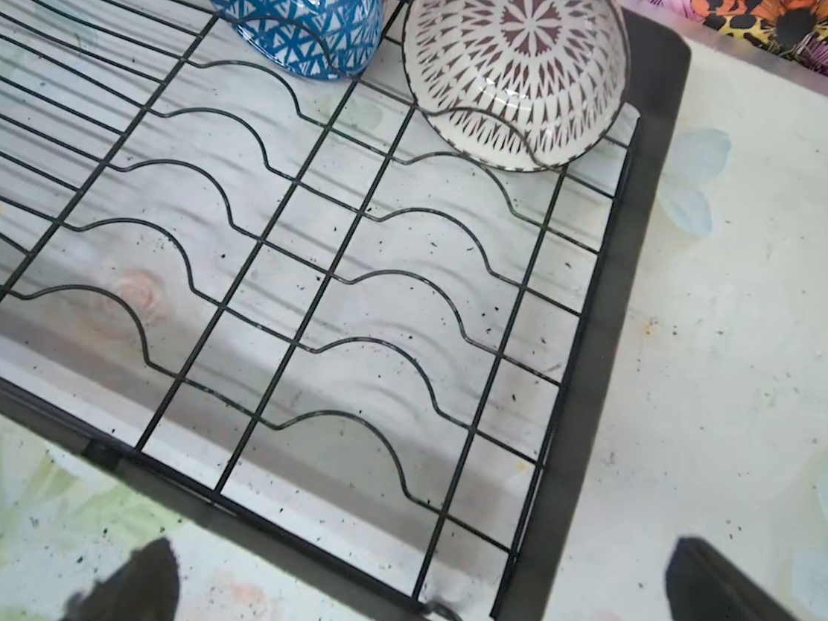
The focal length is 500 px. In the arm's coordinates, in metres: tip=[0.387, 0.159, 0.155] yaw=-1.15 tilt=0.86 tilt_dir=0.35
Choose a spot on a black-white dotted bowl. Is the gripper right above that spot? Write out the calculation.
Black-white dotted bowl: pixel (516, 36)
Spot straight below the gripper: (394, 529)
Offset right in the picture ≈ 0.062 m
Offset up in the picture ≈ 0.234 m
Picture right, in the arm's axes = (cos(yaw), sin(yaw)) = (cos(-1.15), sin(-1.15)) = (0.408, -0.913)
Picture up, in the arm's axes = (-sin(yaw), cos(yaw)) = (0.913, 0.408)
Move = offset right · picture right + offset up · picture up = 0.062 · (0.408, -0.913) + 0.234 · (0.913, 0.408) = (0.239, 0.039) m
Target = tip + move = (0.387, 0.159) + (0.239, 0.039) = (0.626, 0.198) m
Length of the move = √(0.239² + 0.039²) = 0.242 m
Lined up (within 0.02 m)? 0.242 ≥ 0.02, so no
